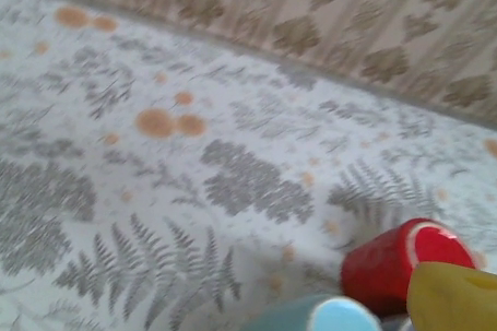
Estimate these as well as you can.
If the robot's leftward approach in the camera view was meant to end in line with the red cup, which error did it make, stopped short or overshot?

overshot

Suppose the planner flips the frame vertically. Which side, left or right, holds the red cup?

right

